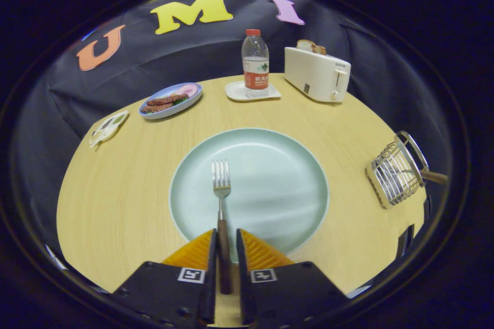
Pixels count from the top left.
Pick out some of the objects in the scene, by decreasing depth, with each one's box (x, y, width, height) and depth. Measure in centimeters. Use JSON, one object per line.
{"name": "blue plate", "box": [139, 82, 63, 37], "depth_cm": 43.1}
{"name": "white square plate", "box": [225, 81, 56, 20], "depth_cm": 38.0}
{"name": "light green plate", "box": [169, 128, 160, 134], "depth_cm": 18.8}

